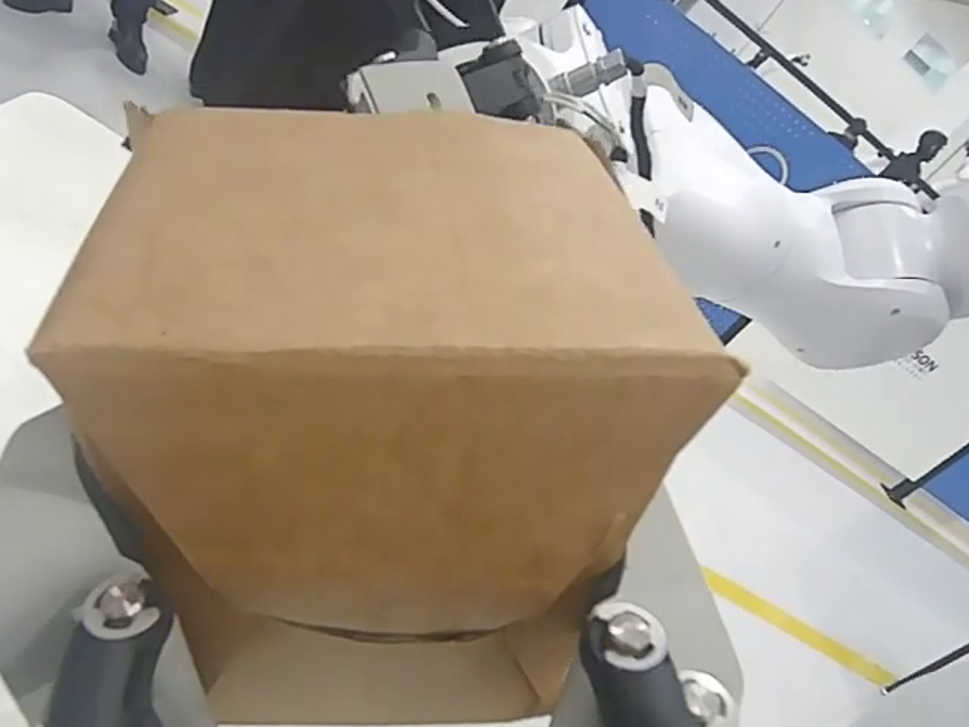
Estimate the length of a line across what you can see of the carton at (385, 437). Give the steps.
Real size ~ 9.9 cm
Edge pixels: (383, 725), (389, 115)
Apparent size = sqrt((389 - 383)**2 + (725 - 115)**2) = 610 px
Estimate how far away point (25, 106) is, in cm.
61.6
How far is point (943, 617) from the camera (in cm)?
279.4
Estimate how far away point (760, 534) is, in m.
2.435
